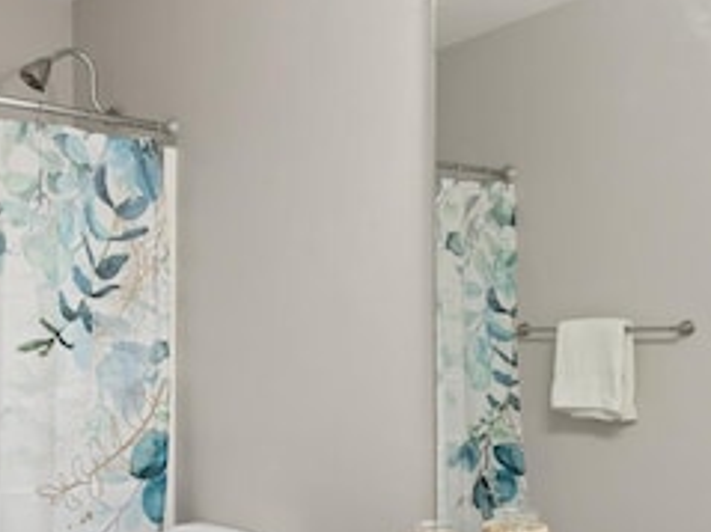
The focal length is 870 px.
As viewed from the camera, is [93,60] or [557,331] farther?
[93,60]

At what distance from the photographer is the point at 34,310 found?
206 centimetres

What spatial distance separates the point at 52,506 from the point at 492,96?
4.58 ft

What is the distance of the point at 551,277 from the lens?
1.48m

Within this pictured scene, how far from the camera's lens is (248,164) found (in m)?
2.10

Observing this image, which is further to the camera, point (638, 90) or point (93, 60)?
point (93, 60)

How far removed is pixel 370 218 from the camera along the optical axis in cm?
178

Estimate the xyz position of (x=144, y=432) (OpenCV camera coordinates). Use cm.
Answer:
(-56, 44, 221)

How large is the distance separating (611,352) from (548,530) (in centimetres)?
31

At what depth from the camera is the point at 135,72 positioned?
2532 millimetres

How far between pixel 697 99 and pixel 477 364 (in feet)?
1.72

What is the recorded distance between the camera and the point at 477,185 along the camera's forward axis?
62.4 inches

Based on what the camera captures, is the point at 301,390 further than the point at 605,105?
Yes

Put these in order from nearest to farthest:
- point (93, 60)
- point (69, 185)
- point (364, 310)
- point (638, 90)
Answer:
1. point (638, 90)
2. point (364, 310)
3. point (69, 185)
4. point (93, 60)

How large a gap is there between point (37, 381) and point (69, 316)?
7.2 inches

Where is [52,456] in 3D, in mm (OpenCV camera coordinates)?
(-757, 473, 2050)

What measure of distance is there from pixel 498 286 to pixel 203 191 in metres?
0.99

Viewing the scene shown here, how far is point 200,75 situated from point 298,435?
964mm

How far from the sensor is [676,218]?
1.35 metres

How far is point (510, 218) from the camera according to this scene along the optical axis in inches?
60.7

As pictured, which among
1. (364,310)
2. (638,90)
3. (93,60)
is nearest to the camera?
(638,90)

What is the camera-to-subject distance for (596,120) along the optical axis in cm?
145

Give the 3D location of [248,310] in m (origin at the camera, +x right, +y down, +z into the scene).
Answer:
(-0.26, 0.11, 2.08)
